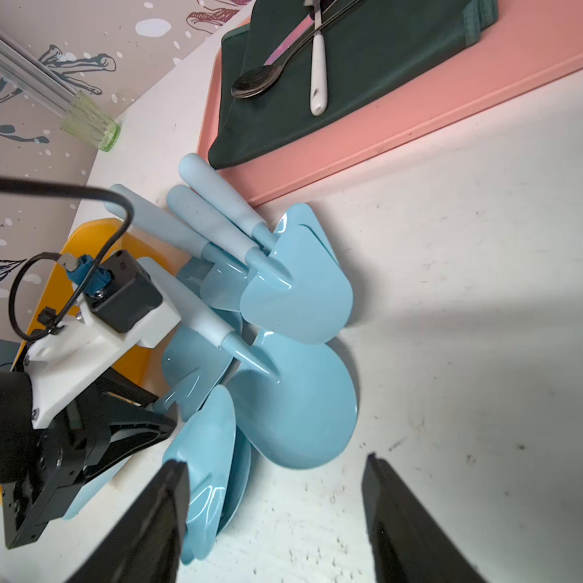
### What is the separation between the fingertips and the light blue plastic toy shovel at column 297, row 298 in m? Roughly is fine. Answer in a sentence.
The distance separating the light blue plastic toy shovel at column 297, row 298 from the fingertips is 0.13 meters.

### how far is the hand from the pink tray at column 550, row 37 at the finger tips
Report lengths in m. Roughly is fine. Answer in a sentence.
The pink tray sits 0.25 meters from the gripper's fingertips.

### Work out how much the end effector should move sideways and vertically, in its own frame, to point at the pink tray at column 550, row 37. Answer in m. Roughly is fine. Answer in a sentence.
The sideways and vertical offset from the gripper's axis to the pink tray at column 550, row 37 is 0.15 meters right and 0.12 meters up.

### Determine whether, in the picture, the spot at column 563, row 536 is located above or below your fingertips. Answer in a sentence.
The spot at column 563, row 536 appears below the fingertips in the picture.

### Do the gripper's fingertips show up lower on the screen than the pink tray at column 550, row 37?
Yes.

